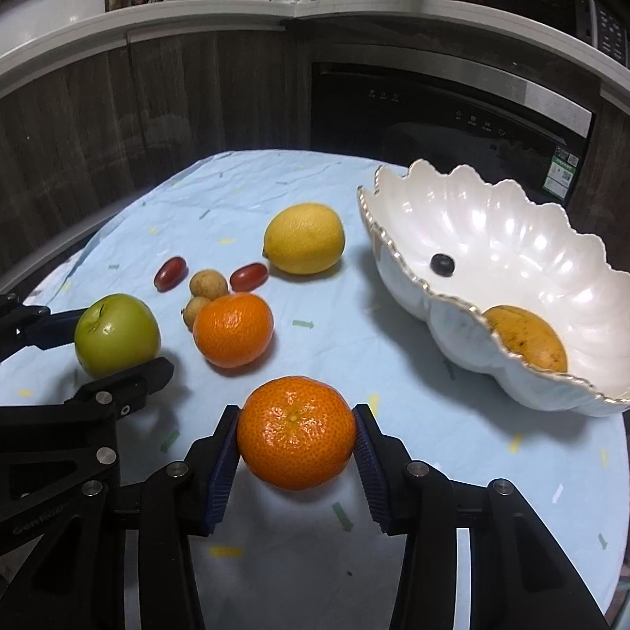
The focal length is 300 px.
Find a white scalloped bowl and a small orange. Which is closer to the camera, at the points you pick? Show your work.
White scalloped bowl: pixel (516, 252), depth ≈ 24.4 cm
Small orange: pixel (295, 423), depth ≈ 9.6 cm
Comparison: 9.6 < 24.4
Answer: small orange
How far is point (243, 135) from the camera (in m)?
0.558
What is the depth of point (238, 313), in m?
0.158
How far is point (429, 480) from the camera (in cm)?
6.8
